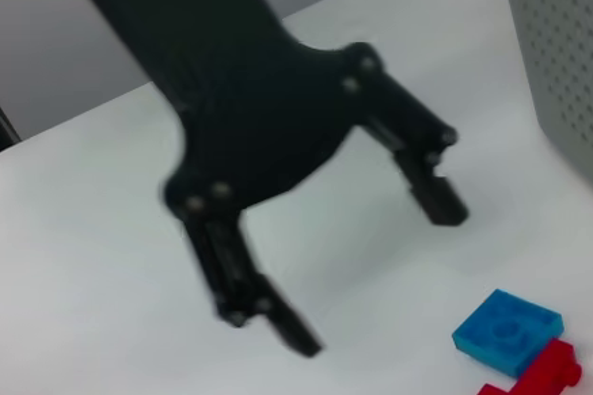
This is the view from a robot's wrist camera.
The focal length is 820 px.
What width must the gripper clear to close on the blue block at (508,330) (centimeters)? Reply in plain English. 3.3 cm or so.
